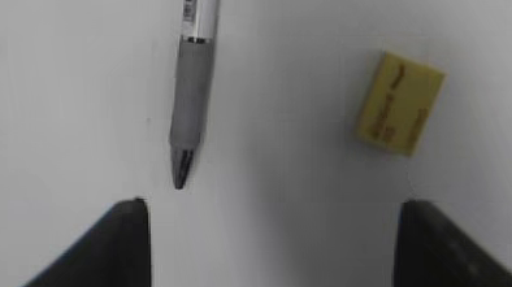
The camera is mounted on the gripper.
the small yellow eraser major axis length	3.1 cm
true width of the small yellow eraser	2.1 cm
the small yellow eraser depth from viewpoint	21.8 cm
